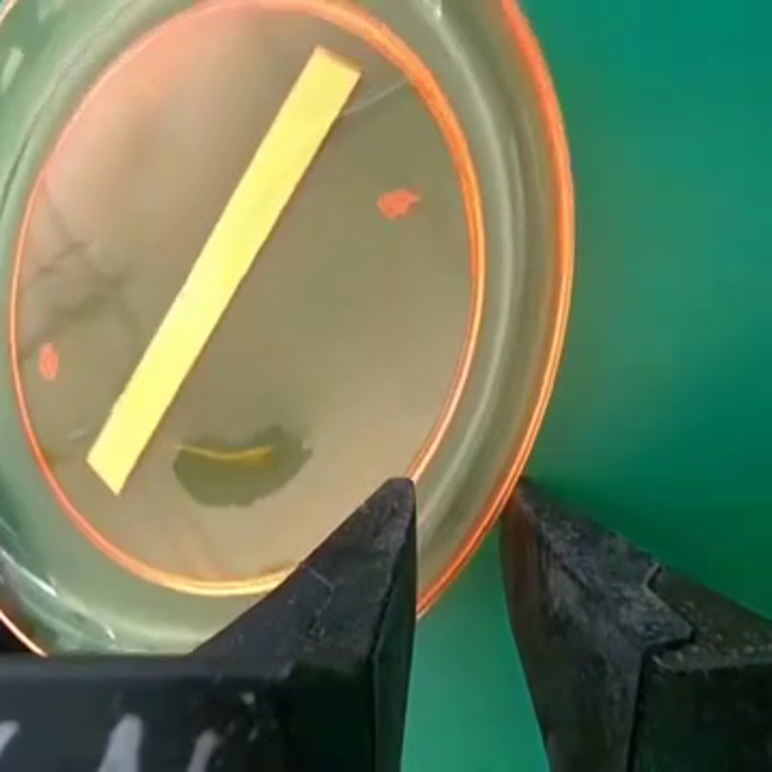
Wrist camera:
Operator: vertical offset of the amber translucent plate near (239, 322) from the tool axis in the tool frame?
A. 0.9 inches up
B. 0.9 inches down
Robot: A. 0.9 inches up
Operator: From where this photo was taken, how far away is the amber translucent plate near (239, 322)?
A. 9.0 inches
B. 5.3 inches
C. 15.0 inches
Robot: B. 5.3 inches
